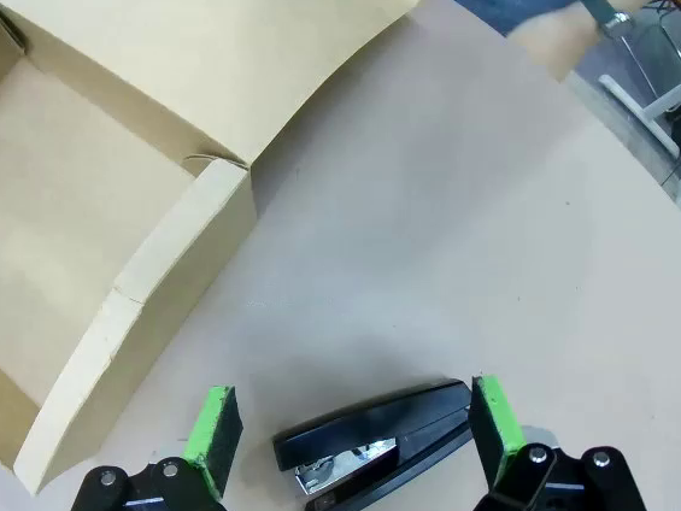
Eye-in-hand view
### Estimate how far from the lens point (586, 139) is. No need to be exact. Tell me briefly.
It's about 31cm away.

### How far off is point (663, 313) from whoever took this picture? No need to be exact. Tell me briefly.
Point (663, 313) sits about 29cm away.

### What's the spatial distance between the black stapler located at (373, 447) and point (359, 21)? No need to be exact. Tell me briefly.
It comes to 24cm.

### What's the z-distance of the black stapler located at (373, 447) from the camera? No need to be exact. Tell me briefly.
The black stapler located at (373, 447) sits about 22cm away.

